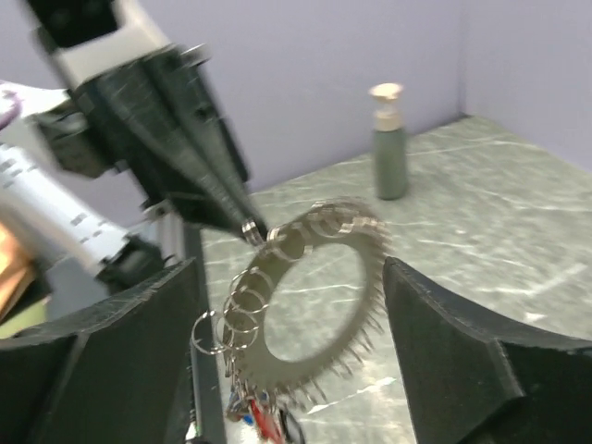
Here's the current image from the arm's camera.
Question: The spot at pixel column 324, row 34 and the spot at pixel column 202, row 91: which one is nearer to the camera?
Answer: the spot at pixel column 202, row 91

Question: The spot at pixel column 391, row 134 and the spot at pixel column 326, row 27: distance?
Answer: 26.2 cm

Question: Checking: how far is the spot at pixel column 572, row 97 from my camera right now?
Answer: 62.7 cm

